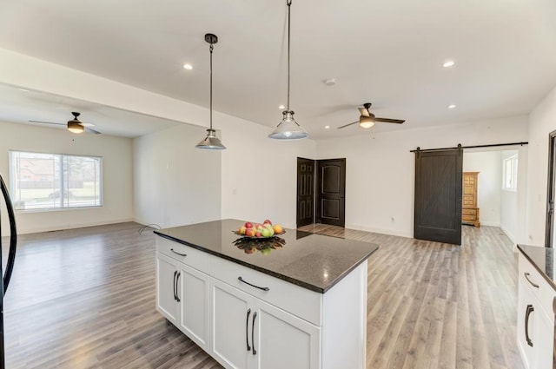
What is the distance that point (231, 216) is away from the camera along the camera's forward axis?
4840mm

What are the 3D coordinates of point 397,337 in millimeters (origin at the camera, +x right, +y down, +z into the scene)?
(1093, 1399, 2184)

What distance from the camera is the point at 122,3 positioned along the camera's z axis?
1.82 meters

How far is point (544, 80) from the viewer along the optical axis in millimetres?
3039

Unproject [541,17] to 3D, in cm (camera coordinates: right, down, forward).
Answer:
(211, -134, 191)

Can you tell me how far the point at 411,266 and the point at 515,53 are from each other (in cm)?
308

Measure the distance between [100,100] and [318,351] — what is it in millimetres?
3704

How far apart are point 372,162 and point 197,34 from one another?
17.9 ft

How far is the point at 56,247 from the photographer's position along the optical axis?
479cm

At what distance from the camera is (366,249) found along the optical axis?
1.78m

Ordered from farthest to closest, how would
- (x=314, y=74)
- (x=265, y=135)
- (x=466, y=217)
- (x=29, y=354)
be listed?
(x=466, y=217) → (x=265, y=135) → (x=314, y=74) → (x=29, y=354)

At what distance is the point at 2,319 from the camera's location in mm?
1079

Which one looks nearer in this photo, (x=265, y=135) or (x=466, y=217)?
(x=265, y=135)

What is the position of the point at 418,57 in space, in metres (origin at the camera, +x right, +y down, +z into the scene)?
(1.49, -1.35, 2.54)

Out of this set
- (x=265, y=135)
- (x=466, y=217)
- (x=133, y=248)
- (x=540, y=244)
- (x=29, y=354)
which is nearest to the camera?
(x=29, y=354)

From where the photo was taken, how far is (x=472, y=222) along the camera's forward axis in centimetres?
713

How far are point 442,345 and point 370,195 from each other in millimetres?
4699

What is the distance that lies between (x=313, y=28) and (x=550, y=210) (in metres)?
4.24

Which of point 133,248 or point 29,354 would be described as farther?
point 133,248

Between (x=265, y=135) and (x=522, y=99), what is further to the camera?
(x=265, y=135)

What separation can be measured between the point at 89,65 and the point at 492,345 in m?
4.97

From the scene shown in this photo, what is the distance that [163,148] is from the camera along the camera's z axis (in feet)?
20.6

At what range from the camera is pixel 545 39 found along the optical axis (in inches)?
86.1
